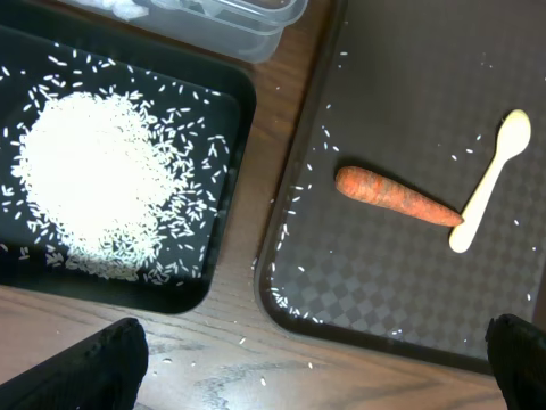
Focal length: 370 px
The gripper tips — how far from the yellow spoon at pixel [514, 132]?
Answer:
It's 35.9 cm.
Do you need to move left to be aligned with the carrot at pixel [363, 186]? Write 1 for yes and 0 for no.
Answer:
0
Q: lateral offset of the black tray at pixel [431, 66] from the end effector's fingertips.
Answer:
Looks like 11.2 cm to the right.
Would the hand remain short of the carrot following a 10 cm forward move along its axis? Write 1 for yes and 0 for no.
Answer:
1
remaining end effector advance to the black tray at pixel [431, 66]?
Answer:
Approximately 30.5 cm.
